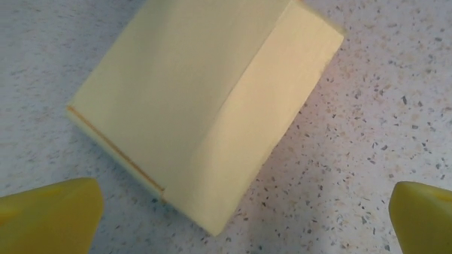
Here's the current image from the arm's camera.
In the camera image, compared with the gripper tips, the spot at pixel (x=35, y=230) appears lower.
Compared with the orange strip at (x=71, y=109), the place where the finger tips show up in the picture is lower.
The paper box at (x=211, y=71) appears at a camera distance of 18.3 centimetres.
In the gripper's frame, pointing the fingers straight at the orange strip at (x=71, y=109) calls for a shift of 12.2 centimetres to the left and 3.3 centimetres down.
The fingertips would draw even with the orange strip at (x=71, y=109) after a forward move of 10.6 centimetres.
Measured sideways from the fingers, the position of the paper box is 2.1 centimetres to the left.
